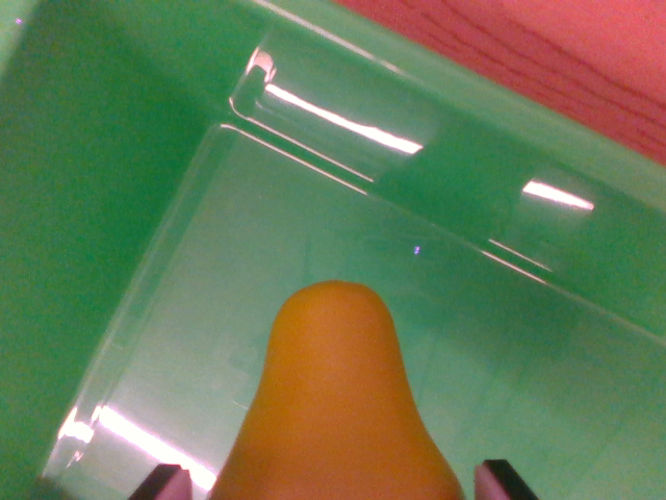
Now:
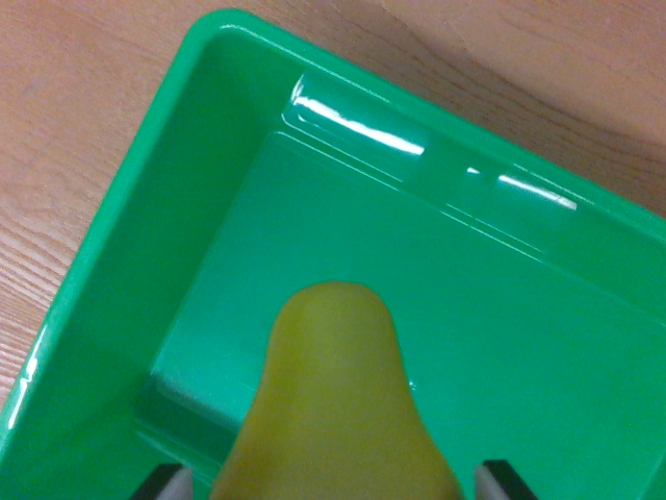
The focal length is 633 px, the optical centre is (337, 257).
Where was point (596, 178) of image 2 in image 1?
out of view
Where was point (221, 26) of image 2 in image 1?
out of view
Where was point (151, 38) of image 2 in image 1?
out of view
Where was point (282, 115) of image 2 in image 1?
[230, 99]
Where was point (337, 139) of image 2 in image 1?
[311, 134]
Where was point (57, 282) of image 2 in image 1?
out of view
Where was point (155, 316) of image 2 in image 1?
[37, 399]
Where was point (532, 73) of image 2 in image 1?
[597, 38]
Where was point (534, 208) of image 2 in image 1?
[622, 247]
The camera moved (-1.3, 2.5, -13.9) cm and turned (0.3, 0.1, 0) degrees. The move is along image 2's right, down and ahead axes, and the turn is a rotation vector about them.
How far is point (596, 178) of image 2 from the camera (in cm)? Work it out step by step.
In image 1: out of view, so can't triangulate
Estimated depth ≈ 43.7 cm
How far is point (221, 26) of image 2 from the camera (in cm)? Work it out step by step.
In image 1: out of view, so can't triangulate
Estimated depth ≈ 31.3 cm
